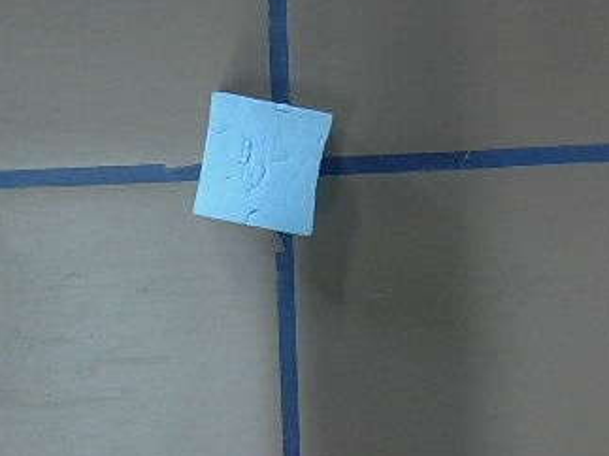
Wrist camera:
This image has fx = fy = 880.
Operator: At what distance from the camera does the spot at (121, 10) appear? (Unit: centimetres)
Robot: Maybe 46.2 centimetres.
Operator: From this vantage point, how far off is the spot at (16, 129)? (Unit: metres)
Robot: 0.470 metres or so.
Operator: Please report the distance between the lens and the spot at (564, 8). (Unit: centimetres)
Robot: 47.4 centimetres.
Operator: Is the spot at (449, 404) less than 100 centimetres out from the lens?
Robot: Yes
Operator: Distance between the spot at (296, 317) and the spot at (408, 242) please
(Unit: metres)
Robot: Somewhere around 0.075 metres.
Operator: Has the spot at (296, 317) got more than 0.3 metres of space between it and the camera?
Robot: Yes
